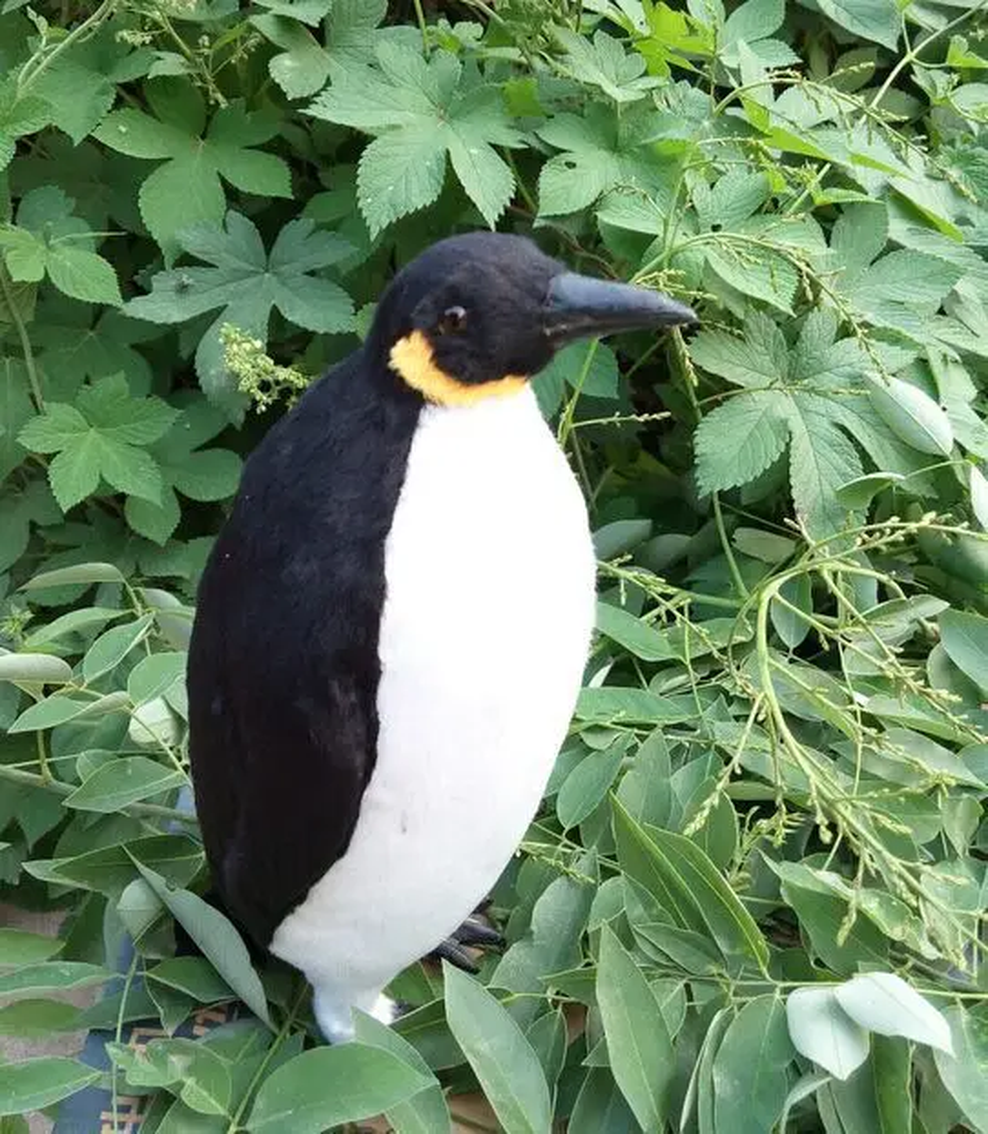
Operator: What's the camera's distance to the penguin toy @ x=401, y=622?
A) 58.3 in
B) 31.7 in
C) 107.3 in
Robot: B)
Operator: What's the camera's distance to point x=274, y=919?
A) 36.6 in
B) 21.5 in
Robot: A)
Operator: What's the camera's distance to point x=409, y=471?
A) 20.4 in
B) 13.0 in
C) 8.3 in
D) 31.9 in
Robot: D)
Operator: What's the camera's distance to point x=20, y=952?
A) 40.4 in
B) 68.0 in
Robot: A)
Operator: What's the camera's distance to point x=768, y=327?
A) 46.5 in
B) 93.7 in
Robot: A)
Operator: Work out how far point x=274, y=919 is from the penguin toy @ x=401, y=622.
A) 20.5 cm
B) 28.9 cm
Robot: A)
